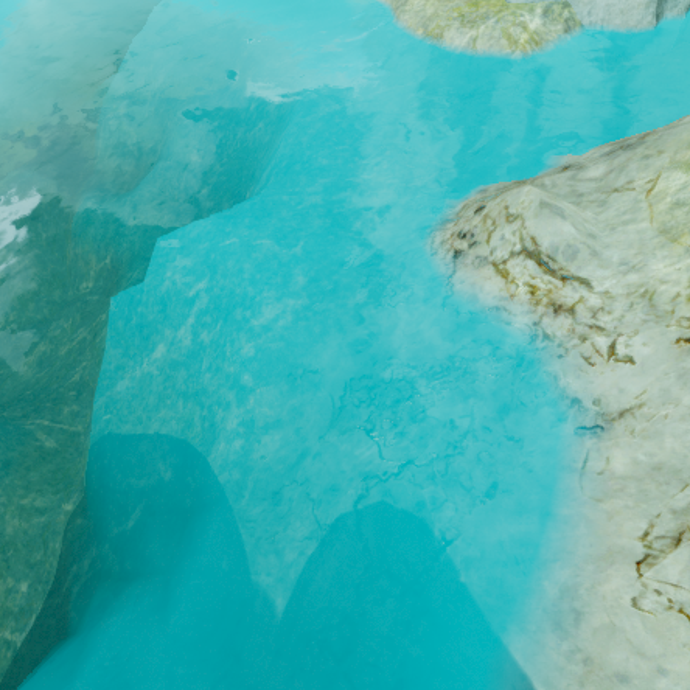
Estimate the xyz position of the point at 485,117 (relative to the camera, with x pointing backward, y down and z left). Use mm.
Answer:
(-10804, -4676, -2930)

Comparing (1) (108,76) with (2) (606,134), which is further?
(1) (108,76)

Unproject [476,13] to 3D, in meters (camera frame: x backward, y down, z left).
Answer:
(-12.51, -7.77, -3.11)

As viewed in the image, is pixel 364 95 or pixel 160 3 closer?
pixel 364 95

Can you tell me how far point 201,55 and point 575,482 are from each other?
19512mm

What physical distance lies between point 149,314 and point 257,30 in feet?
41.1

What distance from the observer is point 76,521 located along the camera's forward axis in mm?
10392

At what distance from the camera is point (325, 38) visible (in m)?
16.1

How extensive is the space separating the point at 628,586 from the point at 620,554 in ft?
1.01

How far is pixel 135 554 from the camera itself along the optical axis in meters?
8.46

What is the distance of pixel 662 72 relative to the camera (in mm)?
11496

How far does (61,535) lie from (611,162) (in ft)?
41.1

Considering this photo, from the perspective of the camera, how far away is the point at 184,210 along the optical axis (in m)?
15.7

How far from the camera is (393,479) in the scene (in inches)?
234

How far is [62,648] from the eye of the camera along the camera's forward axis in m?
7.35

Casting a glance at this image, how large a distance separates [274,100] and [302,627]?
45.1ft

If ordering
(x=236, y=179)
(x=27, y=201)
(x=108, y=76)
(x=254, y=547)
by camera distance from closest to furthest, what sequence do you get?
1. (x=254, y=547)
2. (x=236, y=179)
3. (x=27, y=201)
4. (x=108, y=76)

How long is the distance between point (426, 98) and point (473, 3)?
10.4ft

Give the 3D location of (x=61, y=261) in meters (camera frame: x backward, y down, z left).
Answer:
(-19.66, -3.11, 10.93)

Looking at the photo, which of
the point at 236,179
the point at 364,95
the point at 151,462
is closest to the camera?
the point at 151,462

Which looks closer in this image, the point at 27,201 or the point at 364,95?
the point at 364,95

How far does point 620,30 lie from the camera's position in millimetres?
11791

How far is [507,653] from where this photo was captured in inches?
171
